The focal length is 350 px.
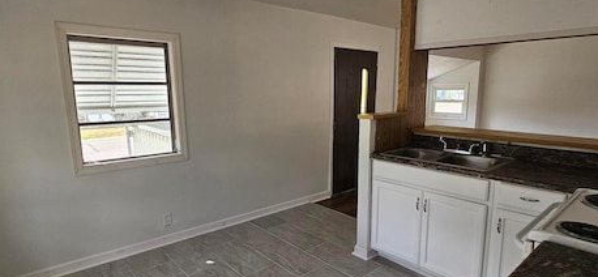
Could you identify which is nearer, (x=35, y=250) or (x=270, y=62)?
(x=35, y=250)

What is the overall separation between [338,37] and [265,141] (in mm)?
1570

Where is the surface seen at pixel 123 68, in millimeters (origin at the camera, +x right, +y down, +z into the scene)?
(-1405, -555, 2886)

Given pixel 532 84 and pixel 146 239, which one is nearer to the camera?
pixel 146 239

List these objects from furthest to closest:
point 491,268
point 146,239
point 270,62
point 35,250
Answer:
point 270,62
point 146,239
point 35,250
point 491,268

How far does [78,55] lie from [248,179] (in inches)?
72.5

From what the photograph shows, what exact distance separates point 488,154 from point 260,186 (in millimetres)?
2266

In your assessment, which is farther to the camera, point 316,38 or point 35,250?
point 316,38

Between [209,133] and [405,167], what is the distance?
184 cm

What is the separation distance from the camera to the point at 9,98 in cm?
241

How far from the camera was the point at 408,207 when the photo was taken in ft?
8.40

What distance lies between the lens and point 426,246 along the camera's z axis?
8.11 feet

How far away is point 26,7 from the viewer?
7.92 ft

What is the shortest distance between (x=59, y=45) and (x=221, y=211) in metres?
1.93

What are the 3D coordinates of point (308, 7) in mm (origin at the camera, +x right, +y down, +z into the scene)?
(109, -1361, 3704)

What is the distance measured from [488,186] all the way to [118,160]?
9.14 ft

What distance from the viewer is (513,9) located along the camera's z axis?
236 cm

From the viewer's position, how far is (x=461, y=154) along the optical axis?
2.71 meters

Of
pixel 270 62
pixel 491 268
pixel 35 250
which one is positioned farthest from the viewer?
pixel 270 62

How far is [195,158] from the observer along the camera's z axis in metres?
3.30

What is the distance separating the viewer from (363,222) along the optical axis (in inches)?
113

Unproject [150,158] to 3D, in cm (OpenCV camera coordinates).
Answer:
(-127, 18, 305)

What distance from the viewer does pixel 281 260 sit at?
287 cm
